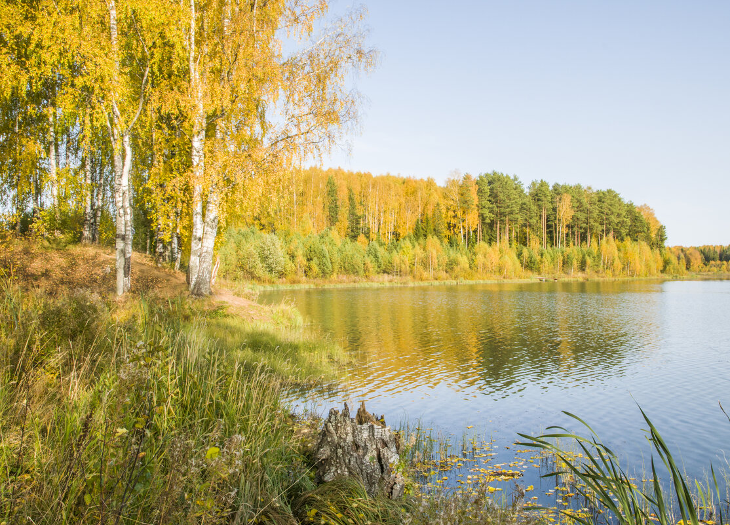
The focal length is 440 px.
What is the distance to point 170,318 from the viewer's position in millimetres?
6664

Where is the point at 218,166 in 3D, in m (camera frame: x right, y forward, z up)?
(-4.08, 12.21, 2.68)

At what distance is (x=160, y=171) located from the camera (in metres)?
13.5

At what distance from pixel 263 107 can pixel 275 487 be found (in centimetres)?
1328

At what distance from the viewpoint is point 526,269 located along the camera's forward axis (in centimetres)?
6562

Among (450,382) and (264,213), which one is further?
(264,213)

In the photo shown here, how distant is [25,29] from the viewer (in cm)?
1132

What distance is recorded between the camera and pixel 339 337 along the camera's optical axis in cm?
1484

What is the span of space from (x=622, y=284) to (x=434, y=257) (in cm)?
2294

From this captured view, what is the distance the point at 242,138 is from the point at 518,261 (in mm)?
55879

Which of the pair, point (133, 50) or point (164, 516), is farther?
point (133, 50)

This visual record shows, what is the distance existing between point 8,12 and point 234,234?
3610 cm

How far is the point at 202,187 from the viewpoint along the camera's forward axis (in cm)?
1217

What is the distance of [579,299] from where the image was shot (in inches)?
1227

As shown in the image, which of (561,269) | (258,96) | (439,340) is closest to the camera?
(258,96)

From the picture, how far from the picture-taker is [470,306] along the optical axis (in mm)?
26172

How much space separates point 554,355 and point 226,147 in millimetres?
11479

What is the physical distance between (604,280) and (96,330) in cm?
6914

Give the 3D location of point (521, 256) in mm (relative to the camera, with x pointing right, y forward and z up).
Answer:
(23605, 66188, 891)

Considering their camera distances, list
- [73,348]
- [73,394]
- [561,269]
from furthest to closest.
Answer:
[561,269]
[73,348]
[73,394]

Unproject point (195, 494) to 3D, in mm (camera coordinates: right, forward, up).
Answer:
(-944, 2443, -1293)

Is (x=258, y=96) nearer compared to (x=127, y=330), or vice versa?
(x=127, y=330)

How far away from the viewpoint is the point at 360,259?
173ft
